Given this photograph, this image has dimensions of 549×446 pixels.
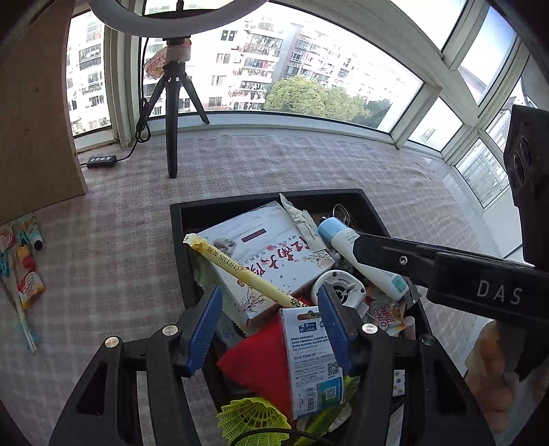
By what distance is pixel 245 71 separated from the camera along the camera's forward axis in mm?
354

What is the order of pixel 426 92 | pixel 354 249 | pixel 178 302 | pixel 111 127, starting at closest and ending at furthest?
1. pixel 354 249
2. pixel 178 302
3. pixel 111 127
4. pixel 426 92

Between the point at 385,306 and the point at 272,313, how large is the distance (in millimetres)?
141

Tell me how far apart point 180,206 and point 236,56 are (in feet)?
1.11

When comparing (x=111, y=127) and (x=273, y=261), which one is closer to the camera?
(x=273, y=261)

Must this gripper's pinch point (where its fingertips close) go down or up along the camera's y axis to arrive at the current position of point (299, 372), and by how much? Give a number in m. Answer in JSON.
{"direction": "down", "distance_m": 0.083}

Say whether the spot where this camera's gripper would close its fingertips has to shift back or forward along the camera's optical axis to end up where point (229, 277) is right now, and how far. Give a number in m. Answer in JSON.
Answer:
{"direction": "forward", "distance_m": 0.076}

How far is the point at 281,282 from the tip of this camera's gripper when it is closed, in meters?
0.08

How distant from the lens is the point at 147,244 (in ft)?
0.81

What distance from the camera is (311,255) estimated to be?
0.24 m

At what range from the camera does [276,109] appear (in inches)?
18.42

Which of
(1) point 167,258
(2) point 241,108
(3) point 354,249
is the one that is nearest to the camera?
(3) point 354,249

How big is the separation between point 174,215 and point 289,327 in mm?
173

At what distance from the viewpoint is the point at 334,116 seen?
54.1 cm

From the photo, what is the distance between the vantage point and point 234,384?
161 mm

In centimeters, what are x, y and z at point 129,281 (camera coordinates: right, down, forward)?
(-17.6, 6.0, 21.4)

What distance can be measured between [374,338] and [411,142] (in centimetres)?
103.6

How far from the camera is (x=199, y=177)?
1.073 ft

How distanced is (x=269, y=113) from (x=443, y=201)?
693 mm

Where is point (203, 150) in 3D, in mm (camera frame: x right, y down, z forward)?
(-130, -156, 364)

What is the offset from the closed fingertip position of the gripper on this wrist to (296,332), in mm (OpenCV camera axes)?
(21, 51, 36)

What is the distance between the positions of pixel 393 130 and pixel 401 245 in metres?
0.80

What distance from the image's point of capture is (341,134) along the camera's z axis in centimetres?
55.7

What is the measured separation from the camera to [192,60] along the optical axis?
0.29 meters

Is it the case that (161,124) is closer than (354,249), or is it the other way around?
(354,249)

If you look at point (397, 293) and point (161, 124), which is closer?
point (397, 293)

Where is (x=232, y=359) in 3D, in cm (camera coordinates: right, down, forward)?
(-3.4, 11.2, 16.0)
